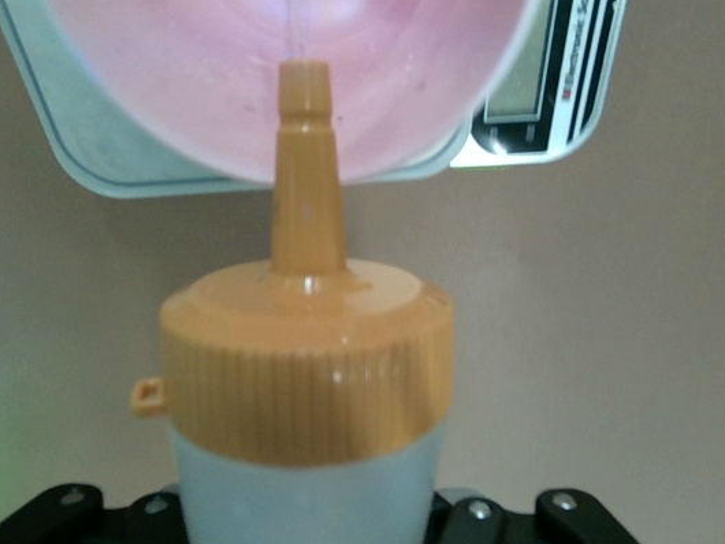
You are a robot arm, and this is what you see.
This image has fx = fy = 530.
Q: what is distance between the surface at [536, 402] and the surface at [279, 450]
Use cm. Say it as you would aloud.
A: Twenty-nine centimetres
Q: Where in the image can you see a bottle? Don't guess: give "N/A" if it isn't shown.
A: [307, 483]
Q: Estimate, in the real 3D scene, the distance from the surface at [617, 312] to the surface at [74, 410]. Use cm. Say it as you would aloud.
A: Thirty-two centimetres
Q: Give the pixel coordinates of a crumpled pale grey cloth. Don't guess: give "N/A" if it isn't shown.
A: N/A
